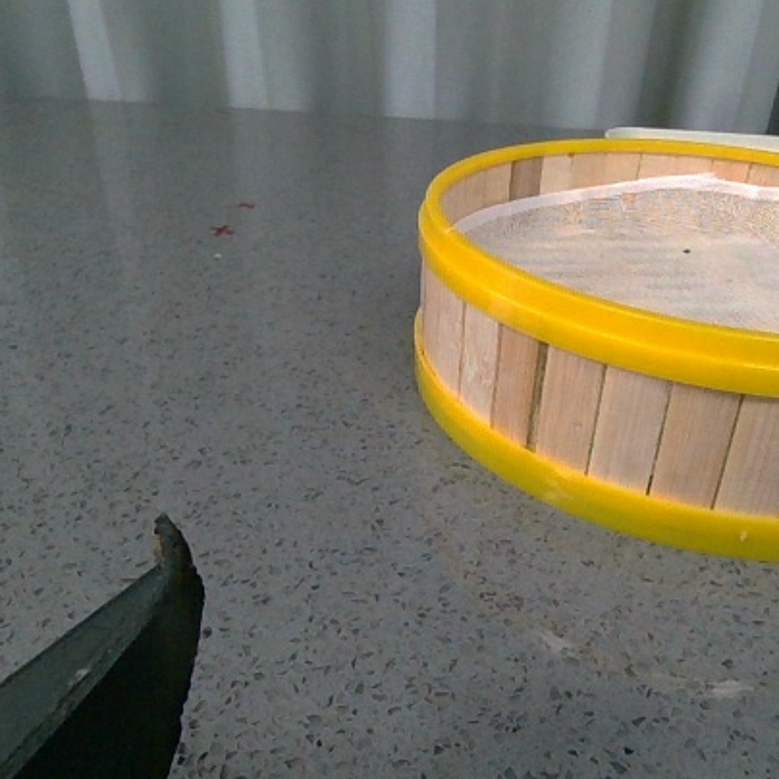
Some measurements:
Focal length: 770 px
Query: Looking at this frame, how far are the fingertips from the yellow-rimmed wooden steamer basket at x=689, y=434?
Result: 11.5 centimeters
